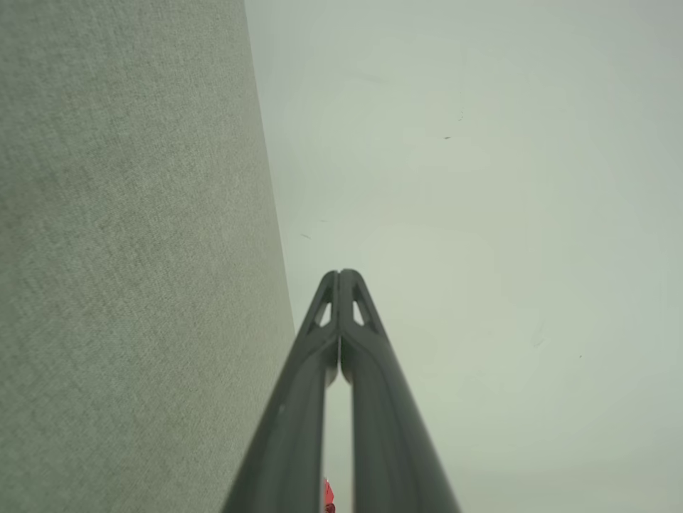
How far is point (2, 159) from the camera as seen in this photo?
121mm

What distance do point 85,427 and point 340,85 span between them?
1.755ft

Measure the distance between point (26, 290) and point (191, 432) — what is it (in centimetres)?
16.5

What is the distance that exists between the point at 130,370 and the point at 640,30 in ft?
2.108

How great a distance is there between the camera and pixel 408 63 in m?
0.519

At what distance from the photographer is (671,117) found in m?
0.461

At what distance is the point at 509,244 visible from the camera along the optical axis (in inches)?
22.55

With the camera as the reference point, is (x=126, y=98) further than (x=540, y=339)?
No

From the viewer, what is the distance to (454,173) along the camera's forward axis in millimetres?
563

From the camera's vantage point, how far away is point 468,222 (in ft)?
1.875

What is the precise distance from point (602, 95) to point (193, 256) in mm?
551

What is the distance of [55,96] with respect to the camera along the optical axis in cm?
14.4

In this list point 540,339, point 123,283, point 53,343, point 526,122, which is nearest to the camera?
point 53,343

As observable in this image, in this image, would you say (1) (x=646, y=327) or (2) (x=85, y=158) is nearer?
(2) (x=85, y=158)

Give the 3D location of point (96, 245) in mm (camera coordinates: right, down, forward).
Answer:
(-120, -5, 165)

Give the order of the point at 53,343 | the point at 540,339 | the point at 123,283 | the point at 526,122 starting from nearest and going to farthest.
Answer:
the point at 53,343 < the point at 123,283 < the point at 526,122 < the point at 540,339

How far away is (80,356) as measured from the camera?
0.506 feet

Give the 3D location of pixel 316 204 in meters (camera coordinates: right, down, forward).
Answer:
(-0.043, -0.091, 0.622)

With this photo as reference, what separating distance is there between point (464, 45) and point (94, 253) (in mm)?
535

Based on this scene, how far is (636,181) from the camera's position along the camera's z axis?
1.661 feet

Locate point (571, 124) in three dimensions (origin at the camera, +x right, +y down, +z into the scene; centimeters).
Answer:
(32.5, -18.6, 48.6)

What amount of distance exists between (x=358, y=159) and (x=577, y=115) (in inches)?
12.53

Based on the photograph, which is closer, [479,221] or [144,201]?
[144,201]
